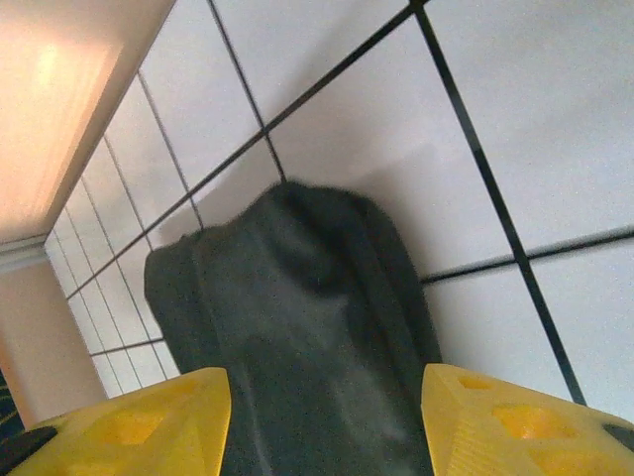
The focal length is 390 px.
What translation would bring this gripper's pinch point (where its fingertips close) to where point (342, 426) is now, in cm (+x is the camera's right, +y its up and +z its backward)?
(1.0, -5.0, -8.5)

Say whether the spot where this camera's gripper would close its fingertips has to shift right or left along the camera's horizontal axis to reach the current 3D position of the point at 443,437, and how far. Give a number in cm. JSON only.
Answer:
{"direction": "right", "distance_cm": 2.3}

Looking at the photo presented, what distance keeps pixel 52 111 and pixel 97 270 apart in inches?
8.71

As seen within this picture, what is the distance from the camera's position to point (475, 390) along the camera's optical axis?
7.5cm

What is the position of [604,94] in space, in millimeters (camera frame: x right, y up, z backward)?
(84, 43, -113)

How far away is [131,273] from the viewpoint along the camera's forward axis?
0.408m

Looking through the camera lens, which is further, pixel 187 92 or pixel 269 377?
pixel 187 92

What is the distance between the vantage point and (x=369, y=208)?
0.537 ft

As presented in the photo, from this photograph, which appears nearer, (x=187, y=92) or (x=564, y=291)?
(x=564, y=291)

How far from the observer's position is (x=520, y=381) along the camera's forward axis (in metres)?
0.155

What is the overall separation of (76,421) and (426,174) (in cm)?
13.8

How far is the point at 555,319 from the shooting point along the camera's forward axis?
140 mm

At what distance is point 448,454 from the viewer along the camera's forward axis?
2.95 inches

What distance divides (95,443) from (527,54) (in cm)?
15.0

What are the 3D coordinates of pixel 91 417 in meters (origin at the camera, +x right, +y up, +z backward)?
(-0.039, -0.030, -0.067)

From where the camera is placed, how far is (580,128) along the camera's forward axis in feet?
0.391

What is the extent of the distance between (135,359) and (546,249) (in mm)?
487

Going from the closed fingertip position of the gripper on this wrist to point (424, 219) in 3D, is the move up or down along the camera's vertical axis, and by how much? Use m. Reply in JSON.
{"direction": "up", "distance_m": 0.044}

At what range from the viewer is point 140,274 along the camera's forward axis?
1.286ft

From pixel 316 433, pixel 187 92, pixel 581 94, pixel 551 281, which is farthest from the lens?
pixel 187 92

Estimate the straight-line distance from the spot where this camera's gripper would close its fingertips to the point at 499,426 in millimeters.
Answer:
41

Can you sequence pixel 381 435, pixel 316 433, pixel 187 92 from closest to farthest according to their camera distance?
pixel 381 435 → pixel 316 433 → pixel 187 92

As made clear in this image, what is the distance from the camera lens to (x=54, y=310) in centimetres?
67.3

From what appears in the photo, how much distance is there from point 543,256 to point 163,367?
1.315 ft

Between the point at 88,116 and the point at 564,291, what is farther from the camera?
the point at 88,116

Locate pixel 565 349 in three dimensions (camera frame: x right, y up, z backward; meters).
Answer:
(0.090, -0.039, -0.140)

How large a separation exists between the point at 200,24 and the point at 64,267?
0.512 metres
